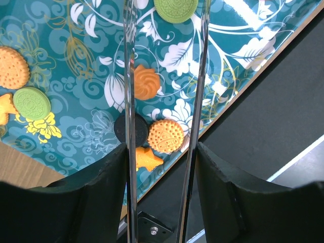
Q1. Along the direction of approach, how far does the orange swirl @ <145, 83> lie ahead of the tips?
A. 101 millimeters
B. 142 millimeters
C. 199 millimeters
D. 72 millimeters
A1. A

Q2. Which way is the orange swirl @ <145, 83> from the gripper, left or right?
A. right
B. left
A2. B

